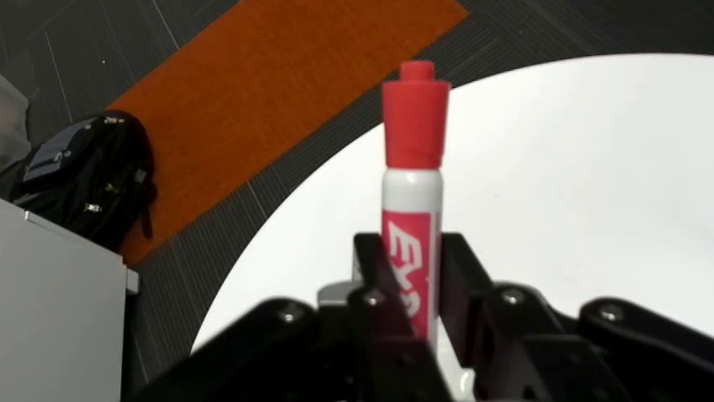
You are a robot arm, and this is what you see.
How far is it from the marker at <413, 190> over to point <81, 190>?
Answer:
The estimated distance from point <81, 190> to the marker at <413, 190> is 1457 millimeters.
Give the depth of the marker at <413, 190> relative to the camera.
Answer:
The depth of the marker at <413, 190> is 155 millimeters.
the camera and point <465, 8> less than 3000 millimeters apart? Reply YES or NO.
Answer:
YES
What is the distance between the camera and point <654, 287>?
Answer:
In camera coordinates, point <654, 287> has a depth of 386 millimeters.
